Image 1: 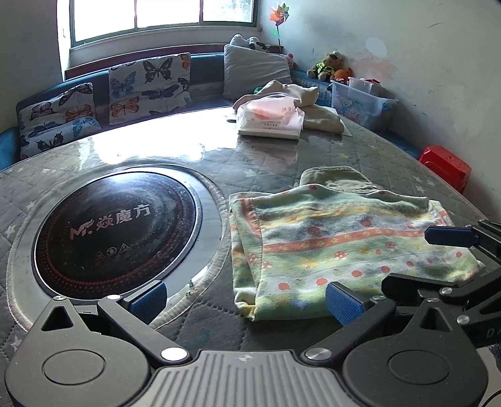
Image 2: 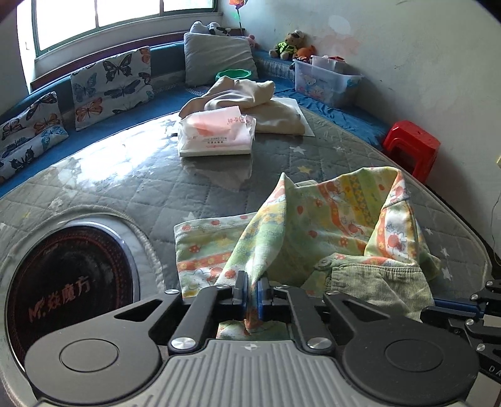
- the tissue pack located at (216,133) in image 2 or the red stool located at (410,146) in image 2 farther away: The red stool
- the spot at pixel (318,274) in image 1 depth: 0.208 m
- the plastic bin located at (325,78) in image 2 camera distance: 1.258 m
